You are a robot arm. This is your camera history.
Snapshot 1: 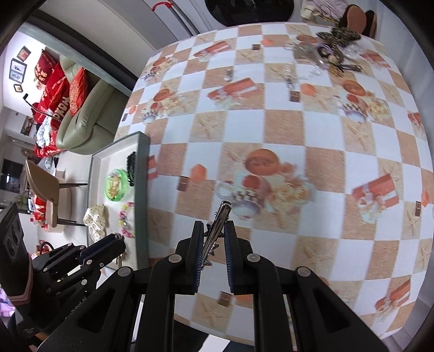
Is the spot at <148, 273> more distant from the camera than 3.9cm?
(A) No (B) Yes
B
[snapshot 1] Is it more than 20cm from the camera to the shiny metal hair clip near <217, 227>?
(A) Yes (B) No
B
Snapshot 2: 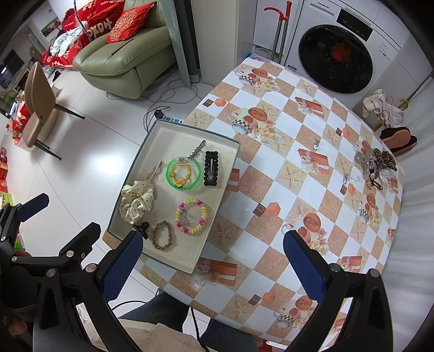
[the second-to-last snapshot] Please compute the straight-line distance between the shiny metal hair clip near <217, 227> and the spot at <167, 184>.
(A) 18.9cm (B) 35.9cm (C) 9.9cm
A
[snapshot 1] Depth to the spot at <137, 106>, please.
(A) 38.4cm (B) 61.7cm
A
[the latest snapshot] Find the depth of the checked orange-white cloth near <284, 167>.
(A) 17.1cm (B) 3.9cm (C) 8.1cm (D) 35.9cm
D
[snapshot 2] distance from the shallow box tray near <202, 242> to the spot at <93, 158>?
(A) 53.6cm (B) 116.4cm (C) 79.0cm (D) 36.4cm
B
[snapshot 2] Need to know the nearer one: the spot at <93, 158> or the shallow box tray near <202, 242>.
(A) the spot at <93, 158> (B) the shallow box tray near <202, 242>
B
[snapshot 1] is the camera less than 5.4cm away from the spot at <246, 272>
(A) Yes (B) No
B
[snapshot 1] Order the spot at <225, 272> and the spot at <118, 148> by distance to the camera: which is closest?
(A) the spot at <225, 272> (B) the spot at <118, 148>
A
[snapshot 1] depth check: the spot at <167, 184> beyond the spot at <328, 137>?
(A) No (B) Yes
B
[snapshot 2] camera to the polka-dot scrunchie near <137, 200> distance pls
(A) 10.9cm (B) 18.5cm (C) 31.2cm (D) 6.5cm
C
